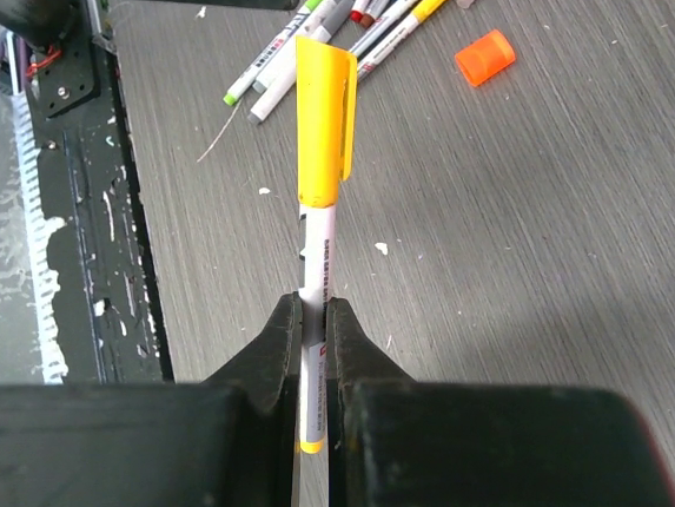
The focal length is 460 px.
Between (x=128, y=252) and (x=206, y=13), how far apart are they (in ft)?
0.74

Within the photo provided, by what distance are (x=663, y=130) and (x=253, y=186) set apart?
0.909 ft

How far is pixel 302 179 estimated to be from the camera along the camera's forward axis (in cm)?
12.3

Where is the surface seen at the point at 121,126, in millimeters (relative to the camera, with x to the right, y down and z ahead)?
(-203, -120, 427)

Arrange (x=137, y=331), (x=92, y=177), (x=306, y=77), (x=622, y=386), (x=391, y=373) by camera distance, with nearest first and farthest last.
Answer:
(x=391, y=373)
(x=306, y=77)
(x=622, y=386)
(x=137, y=331)
(x=92, y=177)

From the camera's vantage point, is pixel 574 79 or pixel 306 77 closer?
pixel 306 77

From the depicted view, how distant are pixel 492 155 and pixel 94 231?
344mm

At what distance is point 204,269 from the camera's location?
1.217ft

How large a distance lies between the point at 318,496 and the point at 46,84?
1.517 feet

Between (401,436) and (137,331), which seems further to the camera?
(137,331)

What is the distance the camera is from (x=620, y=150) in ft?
0.94

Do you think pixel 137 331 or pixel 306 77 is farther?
pixel 137 331

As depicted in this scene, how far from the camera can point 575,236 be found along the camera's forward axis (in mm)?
287

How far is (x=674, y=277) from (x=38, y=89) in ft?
1.85

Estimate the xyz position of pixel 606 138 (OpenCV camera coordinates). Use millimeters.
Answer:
(167, -71, 290)

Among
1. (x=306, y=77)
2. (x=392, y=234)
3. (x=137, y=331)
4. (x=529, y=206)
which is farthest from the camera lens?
(x=137, y=331)

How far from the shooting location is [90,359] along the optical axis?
392 millimetres

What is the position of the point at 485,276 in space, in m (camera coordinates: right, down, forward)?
(0.095, 0.015, 0.301)

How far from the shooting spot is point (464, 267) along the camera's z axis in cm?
30.6

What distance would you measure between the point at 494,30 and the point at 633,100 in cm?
9.8

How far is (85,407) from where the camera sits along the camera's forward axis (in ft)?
0.11

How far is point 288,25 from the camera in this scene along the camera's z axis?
0.37 m

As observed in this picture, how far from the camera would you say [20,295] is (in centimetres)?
43.0
